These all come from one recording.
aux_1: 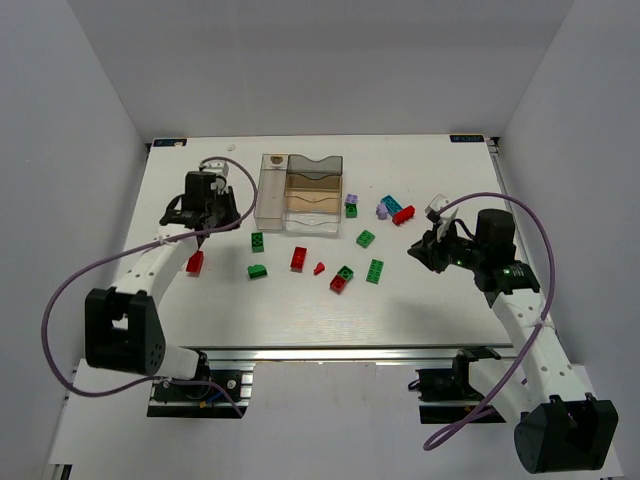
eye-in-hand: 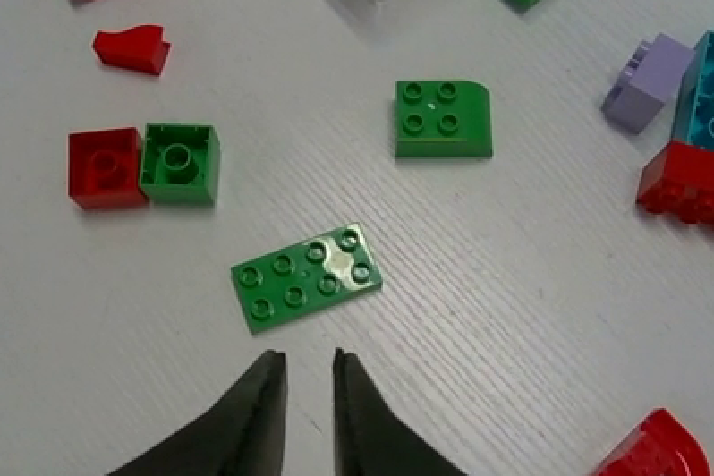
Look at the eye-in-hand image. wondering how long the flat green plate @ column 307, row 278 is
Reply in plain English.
The real-world length of the flat green plate @ column 307, row 278 comes to approximately 2.5 inches.
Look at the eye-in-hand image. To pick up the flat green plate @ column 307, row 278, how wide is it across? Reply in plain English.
In reality, the flat green plate @ column 307, row 278 is 1.3 inches wide.
